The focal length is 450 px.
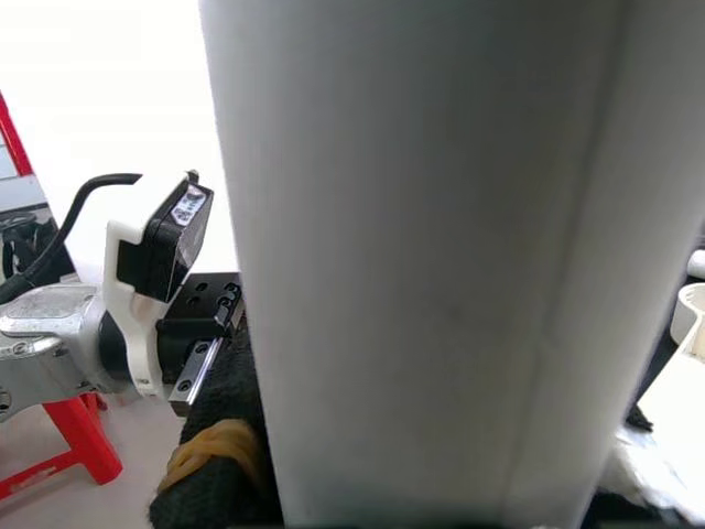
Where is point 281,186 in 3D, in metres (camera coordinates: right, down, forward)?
(-0.008, -0.009, 0.050)

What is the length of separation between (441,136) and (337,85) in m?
0.011

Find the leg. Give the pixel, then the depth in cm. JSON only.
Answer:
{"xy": [441, 265], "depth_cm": 4.7}

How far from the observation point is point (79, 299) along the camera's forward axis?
0.222m

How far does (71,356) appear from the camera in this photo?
0.698ft

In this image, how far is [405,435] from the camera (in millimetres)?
57

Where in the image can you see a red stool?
[71,439]

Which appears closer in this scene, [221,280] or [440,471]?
[440,471]

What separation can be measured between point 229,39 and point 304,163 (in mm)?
15

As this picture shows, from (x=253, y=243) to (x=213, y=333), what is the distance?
0.487 feet

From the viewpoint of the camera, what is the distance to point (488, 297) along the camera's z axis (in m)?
0.048

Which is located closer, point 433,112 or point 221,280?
point 433,112

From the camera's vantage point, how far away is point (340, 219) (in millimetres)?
48

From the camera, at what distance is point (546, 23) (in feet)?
0.129

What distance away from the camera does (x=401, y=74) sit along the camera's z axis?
1.65 inches

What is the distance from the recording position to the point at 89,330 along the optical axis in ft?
0.694

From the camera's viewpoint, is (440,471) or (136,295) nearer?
(440,471)

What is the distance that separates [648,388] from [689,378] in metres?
0.037

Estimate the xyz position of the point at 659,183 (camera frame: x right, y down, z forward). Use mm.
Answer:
(31, -8, 45)
